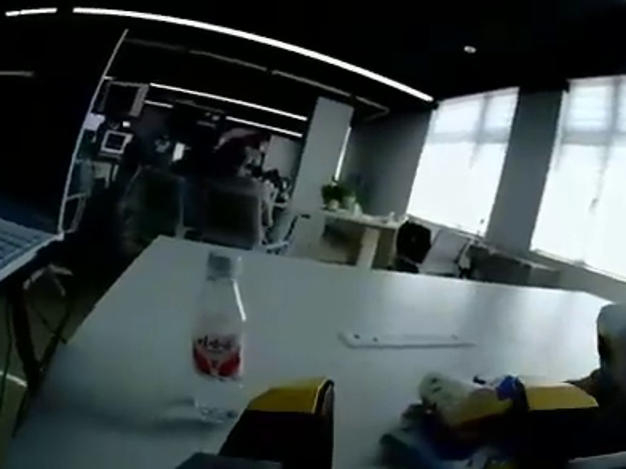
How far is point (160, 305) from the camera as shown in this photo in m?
0.556

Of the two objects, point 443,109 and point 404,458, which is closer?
point 404,458

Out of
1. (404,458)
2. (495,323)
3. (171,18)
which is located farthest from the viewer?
(171,18)

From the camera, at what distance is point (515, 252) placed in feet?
9.238

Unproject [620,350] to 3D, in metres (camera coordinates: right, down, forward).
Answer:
(0.166, 0.068, 0.122)

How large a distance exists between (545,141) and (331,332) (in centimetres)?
316.3

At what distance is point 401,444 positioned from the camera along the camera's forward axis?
0.923 ft

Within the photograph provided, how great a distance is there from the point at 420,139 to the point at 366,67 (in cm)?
147.4

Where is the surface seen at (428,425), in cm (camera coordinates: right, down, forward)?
(12.0, 22.2, 32.9)

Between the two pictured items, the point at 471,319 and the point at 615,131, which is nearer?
the point at 471,319

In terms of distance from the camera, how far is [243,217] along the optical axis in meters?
2.018

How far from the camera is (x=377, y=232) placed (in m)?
4.083

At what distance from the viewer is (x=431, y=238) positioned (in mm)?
2518

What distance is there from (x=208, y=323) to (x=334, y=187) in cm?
364.9

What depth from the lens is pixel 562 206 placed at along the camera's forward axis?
238.8 centimetres

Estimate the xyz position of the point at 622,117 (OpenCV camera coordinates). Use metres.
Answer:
(2.498, -1.059, 1.820)

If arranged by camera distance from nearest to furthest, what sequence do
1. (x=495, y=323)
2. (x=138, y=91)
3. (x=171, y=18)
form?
(x=495, y=323) < (x=138, y=91) < (x=171, y=18)

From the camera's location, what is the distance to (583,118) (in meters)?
2.229

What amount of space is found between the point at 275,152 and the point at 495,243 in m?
3.982

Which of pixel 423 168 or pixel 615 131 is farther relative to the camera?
pixel 423 168

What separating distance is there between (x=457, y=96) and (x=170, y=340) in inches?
185.65

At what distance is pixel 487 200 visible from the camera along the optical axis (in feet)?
11.032

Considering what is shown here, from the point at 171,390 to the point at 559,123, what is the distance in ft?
11.493
